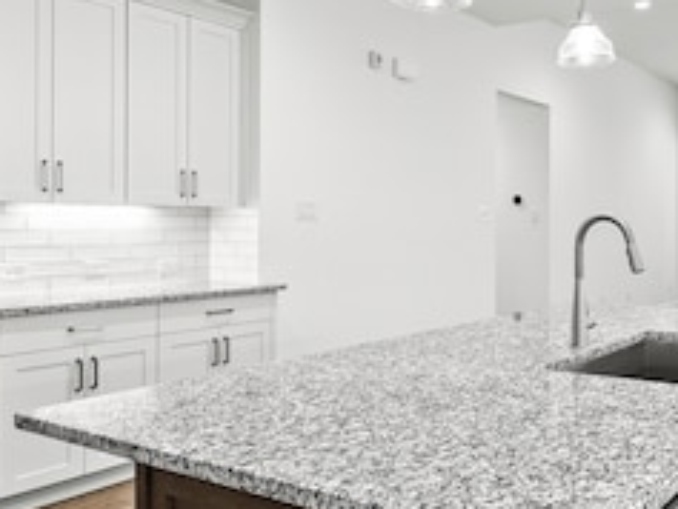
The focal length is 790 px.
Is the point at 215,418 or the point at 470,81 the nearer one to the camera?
the point at 215,418

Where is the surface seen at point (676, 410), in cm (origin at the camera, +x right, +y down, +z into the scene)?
(61, 29, 135)

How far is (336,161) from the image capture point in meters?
5.17

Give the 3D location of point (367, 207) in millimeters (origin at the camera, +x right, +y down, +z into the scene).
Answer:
(229, -314, 5383)

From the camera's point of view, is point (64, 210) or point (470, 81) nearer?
point (64, 210)

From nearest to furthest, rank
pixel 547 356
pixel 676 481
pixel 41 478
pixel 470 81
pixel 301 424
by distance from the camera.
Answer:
pixel 676 481 < pixel 301 424 < pixel 547 356 < pixel 41 478 < pixel 470 81

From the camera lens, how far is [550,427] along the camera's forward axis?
1.32 m

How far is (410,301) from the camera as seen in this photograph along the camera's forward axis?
570 cm

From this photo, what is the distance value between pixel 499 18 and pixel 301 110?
211cm

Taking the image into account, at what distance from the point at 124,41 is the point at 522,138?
3.87 metres

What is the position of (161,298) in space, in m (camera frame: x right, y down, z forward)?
(-0.76, 0.20, 4.00)

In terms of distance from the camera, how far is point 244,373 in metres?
1.95

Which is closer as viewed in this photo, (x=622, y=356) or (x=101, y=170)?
(x=622, y=356)

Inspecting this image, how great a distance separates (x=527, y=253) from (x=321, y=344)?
275 centimetres

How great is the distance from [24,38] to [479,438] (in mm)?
3310

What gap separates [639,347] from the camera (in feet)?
7.62

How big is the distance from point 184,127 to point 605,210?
16.1 ft

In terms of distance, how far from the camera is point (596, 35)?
2859 mm

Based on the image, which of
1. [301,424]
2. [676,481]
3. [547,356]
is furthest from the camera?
[547,356]

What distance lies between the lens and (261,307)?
14.8 ft

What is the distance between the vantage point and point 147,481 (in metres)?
1.46

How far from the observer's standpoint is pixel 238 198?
189 inches

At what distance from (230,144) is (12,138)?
3.73ft
